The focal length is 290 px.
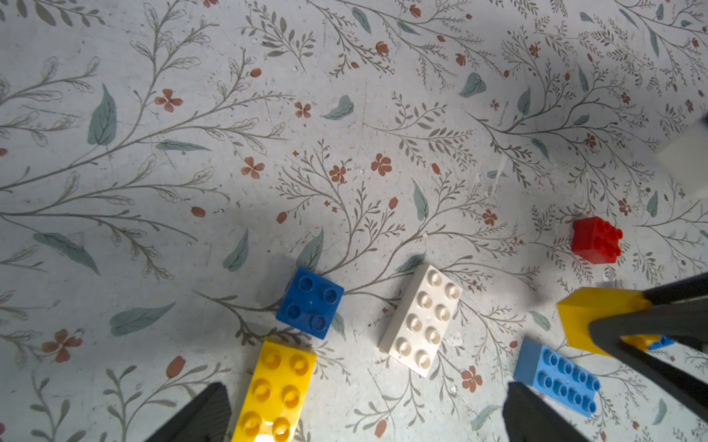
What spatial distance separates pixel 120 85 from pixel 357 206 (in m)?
0.16

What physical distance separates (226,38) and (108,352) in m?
0.20

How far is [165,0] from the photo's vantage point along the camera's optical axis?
0.651 ft

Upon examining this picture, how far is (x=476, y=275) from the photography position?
230 mm

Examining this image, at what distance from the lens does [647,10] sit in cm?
37.1

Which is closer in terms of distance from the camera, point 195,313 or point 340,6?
point 195,313

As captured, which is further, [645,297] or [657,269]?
[657,269]

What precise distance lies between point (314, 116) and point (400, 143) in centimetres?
7.0

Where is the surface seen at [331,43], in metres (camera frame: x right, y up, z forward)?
(-0.017, 0.128, 0.228)

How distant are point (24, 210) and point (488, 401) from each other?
12.44 inches

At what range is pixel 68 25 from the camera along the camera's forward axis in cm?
18.0

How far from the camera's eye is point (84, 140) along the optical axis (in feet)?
0.56

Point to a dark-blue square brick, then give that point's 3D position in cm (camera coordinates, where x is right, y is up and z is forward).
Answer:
(309,301), at (-2.7, -4.6, 17.1)

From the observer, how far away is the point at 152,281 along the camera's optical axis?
0.550 ft

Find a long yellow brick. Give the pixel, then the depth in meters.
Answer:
(270, 411), 0.157 meters

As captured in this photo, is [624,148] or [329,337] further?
[624,148]

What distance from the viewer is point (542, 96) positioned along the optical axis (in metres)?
0.29

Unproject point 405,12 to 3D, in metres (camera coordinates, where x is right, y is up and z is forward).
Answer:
(0.046, 0.169, 0.255)

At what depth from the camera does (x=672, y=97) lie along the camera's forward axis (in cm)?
35.6
